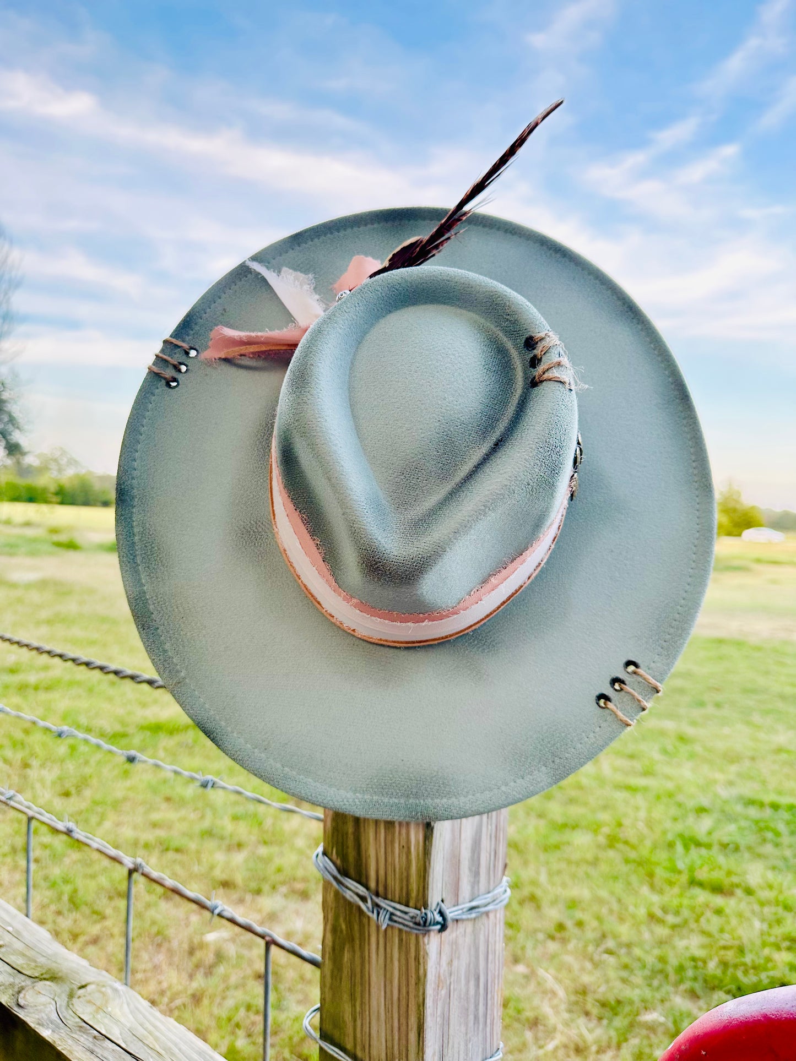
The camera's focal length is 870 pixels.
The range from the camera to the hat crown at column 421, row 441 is 0.477 metres.
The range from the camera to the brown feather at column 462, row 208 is 0.559 metres.
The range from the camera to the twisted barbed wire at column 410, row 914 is 0.531 metres.
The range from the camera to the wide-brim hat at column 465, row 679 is 0.544 metres.
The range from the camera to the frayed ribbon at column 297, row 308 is 0.602 metres.
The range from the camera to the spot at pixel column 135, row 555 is 0.589 metres.
